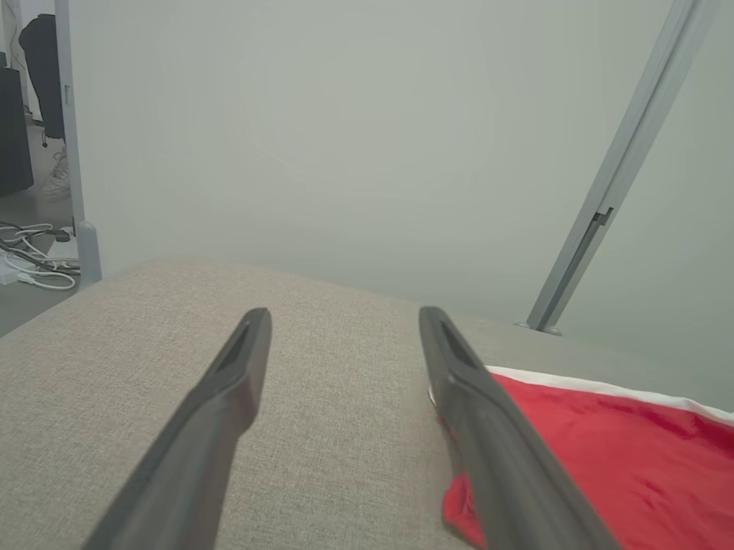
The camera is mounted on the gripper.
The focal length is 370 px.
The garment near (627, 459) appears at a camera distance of 0.26 m.
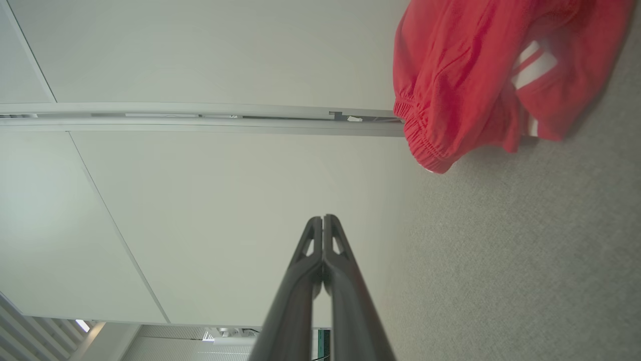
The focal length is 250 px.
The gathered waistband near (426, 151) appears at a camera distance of 0.18 m.
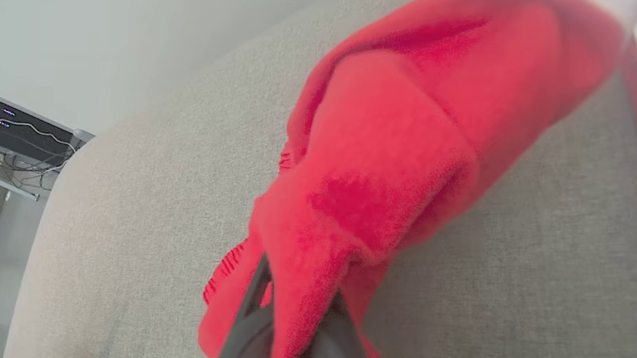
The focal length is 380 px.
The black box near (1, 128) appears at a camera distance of 1.41 m.
